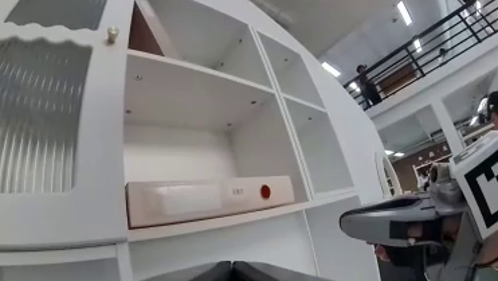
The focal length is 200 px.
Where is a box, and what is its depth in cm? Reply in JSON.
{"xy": [203, 199], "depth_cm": 28.5}
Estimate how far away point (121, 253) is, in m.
0.21
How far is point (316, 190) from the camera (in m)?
0.73
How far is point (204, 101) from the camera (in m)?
0.49
